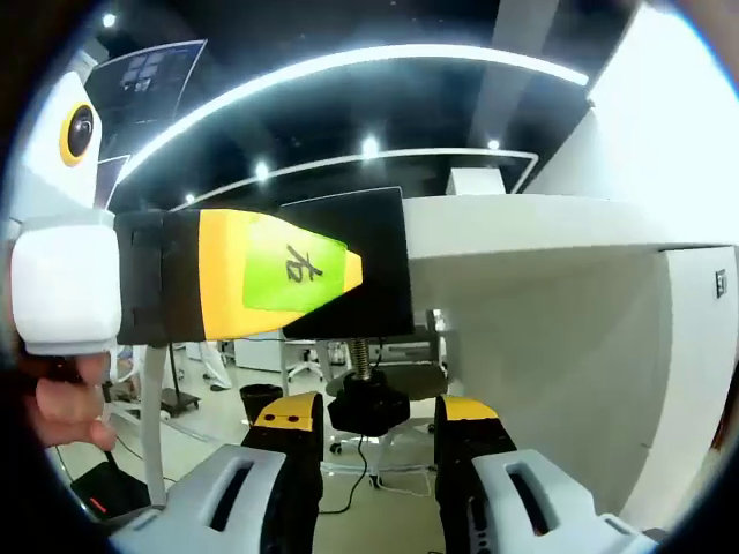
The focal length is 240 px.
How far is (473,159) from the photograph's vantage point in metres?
3.208

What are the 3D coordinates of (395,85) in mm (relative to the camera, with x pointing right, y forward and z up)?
(153, 2059, 2105)

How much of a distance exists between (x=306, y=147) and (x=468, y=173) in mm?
2303

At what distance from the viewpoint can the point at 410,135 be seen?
2879 millimetres

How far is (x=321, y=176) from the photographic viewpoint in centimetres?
349.4

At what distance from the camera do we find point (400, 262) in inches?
3.25

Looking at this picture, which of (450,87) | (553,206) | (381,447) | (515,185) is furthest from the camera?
(515,185)

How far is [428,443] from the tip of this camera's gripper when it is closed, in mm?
1168

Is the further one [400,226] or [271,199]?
[271,199]

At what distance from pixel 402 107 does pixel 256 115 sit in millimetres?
1756

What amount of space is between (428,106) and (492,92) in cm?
81.4

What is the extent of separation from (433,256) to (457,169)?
3602 millimetres

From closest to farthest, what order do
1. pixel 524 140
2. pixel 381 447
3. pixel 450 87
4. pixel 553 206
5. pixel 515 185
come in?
1. pixel 553 206
2. pixel 381 447
3. pixel 450 87
4. pixel 524 140
5. pixel 515 185

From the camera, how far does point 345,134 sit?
109.40 inches

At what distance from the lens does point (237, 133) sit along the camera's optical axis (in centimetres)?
232.8

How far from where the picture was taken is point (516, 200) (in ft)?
0.273

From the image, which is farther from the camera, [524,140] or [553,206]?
[524,140]

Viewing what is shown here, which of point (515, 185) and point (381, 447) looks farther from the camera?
point (515, 185)

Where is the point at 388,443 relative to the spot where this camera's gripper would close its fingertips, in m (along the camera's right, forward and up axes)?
(0.022, 0.845, -0.736)

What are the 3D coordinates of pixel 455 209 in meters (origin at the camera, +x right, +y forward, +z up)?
(0.028, 0.086, 0.026)

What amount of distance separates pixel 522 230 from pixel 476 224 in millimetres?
20

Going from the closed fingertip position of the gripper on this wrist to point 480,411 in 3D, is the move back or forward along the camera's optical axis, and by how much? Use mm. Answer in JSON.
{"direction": "back", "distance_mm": 48}

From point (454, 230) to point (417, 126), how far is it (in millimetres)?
3307

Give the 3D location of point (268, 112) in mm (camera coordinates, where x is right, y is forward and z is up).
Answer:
(-1332, 2161, 1957)

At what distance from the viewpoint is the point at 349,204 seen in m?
0.085

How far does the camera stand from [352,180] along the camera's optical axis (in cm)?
372.9

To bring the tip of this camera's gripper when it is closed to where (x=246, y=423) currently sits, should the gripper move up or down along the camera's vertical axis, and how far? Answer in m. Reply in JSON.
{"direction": "down", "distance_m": 0.906}
